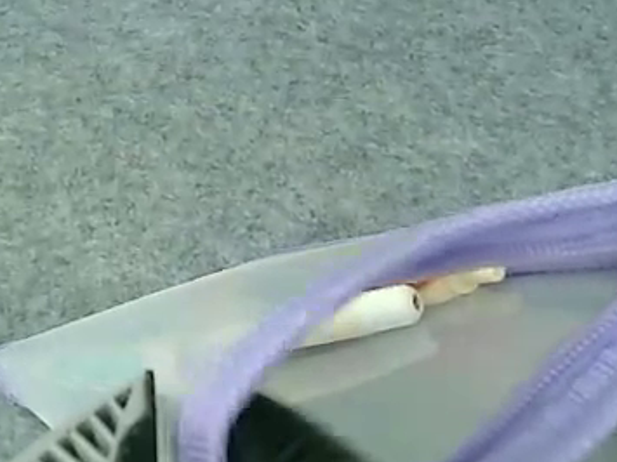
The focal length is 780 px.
1. What's the distance to point (42, 129) from the camera position?
1: 164 millimeters
2: 37 millimeters
3: 346 millimeters
4: 78 millimeters
3
2. Which is farther out, point (438, 7) or point (58, 59)?
1: point (58, 59)
2: point (438, 7)
2
3. Please tell me the depth of point (240, 200) as seen from the camera.
1: 235 millimeters
2: 351 millimeters
3: 157 millimeters
4: 524 millimeters
2
